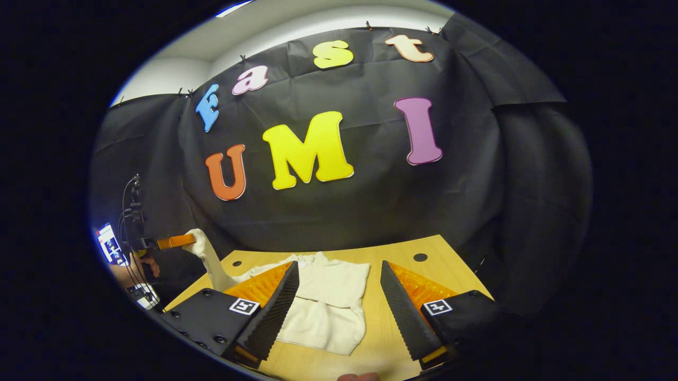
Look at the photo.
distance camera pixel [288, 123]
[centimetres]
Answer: about 65.9 centimetres
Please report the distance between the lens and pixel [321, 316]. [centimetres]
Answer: about 34.2 centimetres
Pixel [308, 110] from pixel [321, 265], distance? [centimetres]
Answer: about 73.2 centimetres
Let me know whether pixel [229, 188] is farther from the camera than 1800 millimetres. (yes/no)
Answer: no
